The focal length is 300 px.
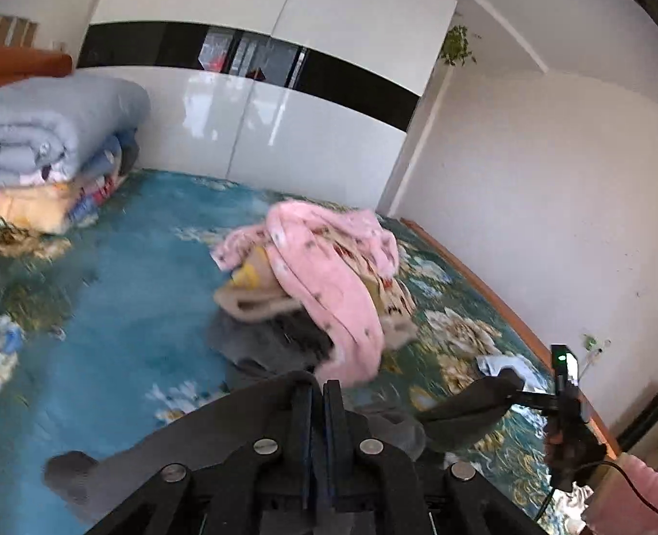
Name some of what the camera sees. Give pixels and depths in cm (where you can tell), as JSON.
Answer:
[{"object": "black band", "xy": [356, 92]}, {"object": "plain white wall", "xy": [549, 212], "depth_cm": 176.4}, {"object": "dark grey fleece garment", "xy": [129, 473]}, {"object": "wooden rail", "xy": [495, 302], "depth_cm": 123.4}]

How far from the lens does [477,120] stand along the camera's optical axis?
248.2cm

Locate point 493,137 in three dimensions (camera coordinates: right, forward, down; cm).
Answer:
(154.9, 231.2, -127.6)

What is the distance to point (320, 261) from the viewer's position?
538 millimetres

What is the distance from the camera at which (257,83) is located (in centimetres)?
137.2

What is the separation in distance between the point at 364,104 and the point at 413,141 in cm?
201.6

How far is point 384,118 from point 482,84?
1.755m

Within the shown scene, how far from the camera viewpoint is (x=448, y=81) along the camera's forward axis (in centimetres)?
282.9

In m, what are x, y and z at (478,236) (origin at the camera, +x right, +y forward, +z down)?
(1.340, 2.431, -0.308)

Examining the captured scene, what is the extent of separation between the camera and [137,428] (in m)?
0.304

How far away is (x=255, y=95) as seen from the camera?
140.5 cm

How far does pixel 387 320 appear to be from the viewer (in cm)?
67.0

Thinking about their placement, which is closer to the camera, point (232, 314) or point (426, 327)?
point (232, 314)

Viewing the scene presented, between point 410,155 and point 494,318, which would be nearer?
point 494,318

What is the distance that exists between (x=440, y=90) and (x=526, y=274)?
242.4 cm

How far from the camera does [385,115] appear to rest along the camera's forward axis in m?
1.695

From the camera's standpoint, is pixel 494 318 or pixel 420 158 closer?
pixel 494 318

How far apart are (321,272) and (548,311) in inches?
77.83
